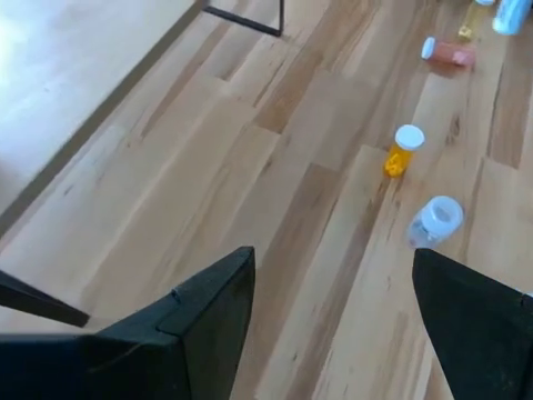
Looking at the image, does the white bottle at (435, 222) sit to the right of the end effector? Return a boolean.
True
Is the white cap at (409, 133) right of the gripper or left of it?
Right
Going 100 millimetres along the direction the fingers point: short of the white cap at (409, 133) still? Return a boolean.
True
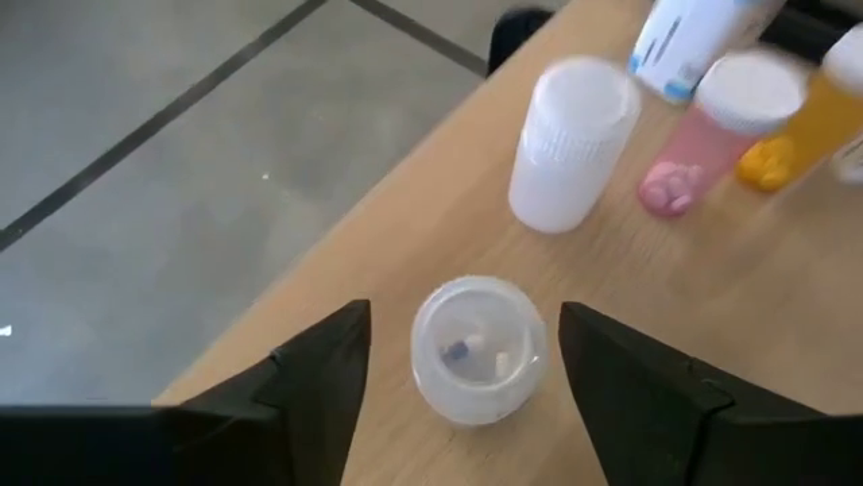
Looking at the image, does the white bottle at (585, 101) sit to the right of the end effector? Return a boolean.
True
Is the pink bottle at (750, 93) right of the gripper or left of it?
Right
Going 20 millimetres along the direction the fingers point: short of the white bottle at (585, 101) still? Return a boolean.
True
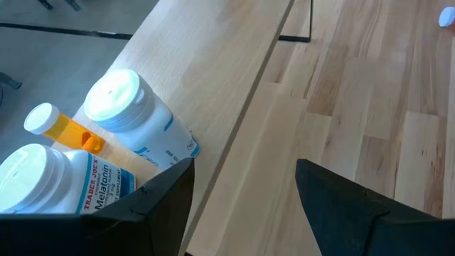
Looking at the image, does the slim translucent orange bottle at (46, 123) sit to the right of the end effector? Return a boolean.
False
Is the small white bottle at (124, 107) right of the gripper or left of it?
Left
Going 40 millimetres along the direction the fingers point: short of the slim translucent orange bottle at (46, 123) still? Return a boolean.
True
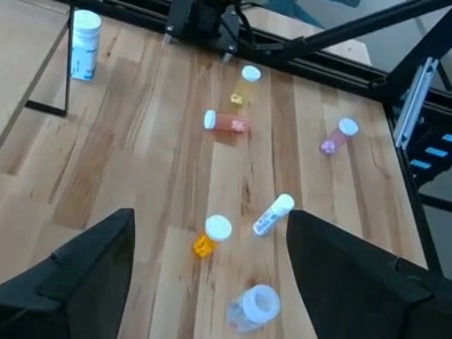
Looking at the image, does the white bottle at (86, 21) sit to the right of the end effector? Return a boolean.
False
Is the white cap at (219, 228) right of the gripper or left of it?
Right
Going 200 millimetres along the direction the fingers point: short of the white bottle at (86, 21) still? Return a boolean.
True
